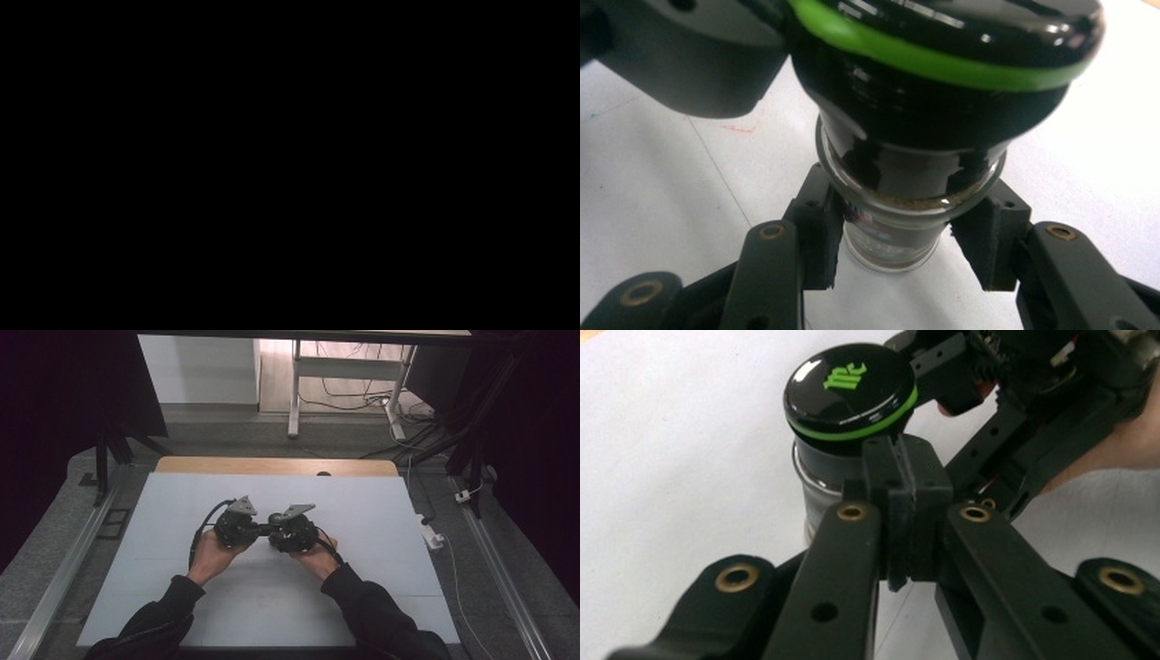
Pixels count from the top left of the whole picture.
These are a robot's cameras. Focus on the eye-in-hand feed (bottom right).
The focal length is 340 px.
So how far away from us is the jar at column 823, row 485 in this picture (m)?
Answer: 0.123 m.
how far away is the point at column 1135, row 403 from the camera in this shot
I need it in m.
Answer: 0.107 m.
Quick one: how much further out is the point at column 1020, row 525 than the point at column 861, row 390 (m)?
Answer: 0.107 m.
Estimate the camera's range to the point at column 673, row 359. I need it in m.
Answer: 0.257 m.
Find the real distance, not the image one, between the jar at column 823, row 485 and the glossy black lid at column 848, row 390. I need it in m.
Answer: 0.035 m.
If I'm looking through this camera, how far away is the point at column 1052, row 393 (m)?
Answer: 0.110 m.
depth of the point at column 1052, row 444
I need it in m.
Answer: 0.107 m.
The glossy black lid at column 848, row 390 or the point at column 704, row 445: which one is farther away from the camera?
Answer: The point at column 704, row 445.
